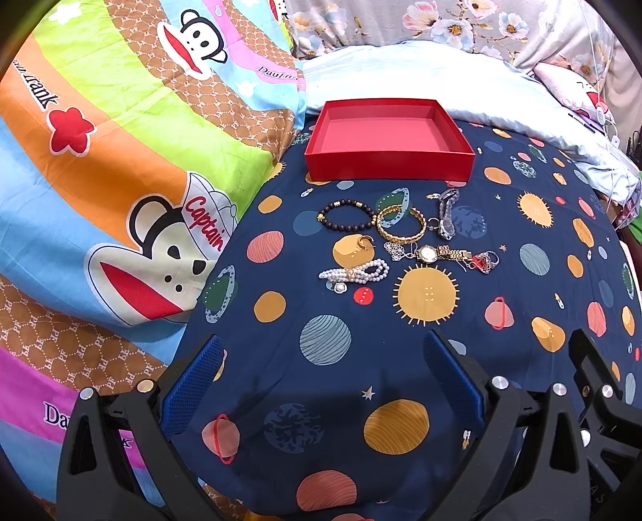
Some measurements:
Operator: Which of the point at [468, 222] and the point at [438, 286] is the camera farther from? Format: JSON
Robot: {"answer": "point at [468, 222]"}
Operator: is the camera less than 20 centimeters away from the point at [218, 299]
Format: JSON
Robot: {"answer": false}
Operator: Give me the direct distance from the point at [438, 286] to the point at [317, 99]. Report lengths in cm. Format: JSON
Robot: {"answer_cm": 49.5}
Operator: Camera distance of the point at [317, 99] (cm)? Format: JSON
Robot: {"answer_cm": 49.0}
